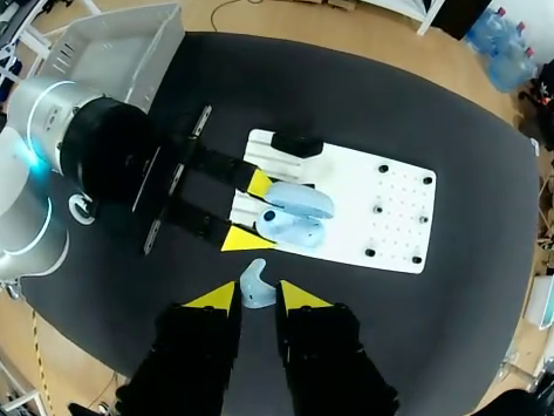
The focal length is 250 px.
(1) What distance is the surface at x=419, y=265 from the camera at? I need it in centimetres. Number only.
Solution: 32.3
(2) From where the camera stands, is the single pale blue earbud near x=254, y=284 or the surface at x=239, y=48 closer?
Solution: single pale blue earbud near x=254, y=284
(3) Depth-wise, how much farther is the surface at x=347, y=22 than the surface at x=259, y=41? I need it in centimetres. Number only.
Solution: 81.6
